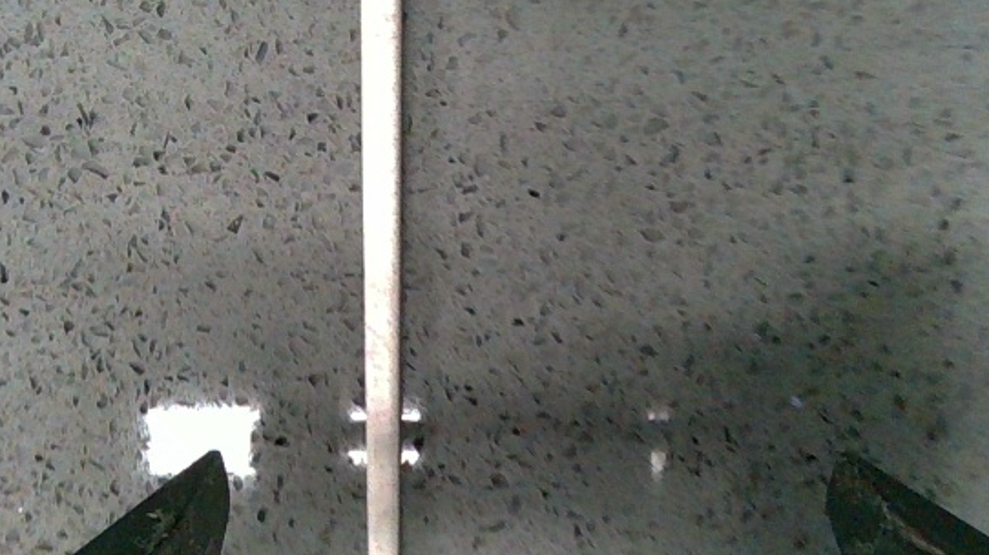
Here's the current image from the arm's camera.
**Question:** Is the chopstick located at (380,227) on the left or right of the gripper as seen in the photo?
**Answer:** left

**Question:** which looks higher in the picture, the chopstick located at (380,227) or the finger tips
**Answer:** the chopstick located at (380,227)

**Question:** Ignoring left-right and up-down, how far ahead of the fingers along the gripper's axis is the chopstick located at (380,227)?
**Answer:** roughly 0.044 m

